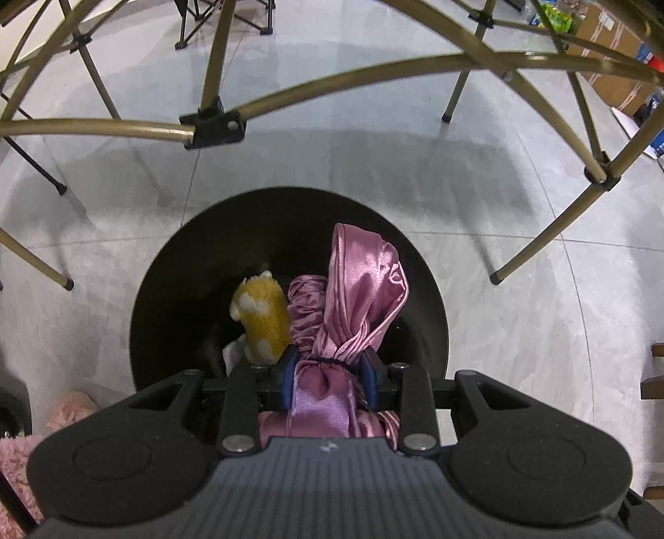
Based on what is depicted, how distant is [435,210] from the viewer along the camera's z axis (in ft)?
1.813

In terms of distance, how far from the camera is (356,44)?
784mm

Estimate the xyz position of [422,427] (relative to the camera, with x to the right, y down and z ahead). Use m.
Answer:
(0.022, 0.036, 0.065)

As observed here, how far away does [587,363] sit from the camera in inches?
17.98

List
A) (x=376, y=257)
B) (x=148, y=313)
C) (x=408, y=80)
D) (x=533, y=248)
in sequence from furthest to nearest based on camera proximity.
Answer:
(x=408, y=80), (x=533, y=248), (x=148, y=313), (x=376, y=257)

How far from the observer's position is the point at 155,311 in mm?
205

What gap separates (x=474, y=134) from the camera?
65.0cm

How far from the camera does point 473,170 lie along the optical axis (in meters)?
0.602

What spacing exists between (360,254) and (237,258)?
0.179 meters

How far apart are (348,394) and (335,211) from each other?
15.4 centimetres

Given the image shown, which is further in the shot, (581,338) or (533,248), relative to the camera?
(581,338)

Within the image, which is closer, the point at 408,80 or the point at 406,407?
the point at 406,407

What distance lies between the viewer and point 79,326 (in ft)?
1.398

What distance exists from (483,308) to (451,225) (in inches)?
6.52

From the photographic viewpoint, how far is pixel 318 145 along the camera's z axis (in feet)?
1.947

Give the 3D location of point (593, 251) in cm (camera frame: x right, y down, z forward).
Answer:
(64.9, -6.4, 55.9)

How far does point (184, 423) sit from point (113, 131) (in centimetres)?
21.5

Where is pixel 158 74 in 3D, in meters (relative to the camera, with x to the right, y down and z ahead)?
(-0.537, -0.632, 0.699)

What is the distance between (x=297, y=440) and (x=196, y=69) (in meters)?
0.996

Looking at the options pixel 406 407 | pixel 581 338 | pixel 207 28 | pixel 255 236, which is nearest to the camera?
pixel 406 407

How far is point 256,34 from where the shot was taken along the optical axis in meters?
0.794

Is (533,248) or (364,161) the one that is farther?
(364,161)

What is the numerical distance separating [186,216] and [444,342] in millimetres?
495
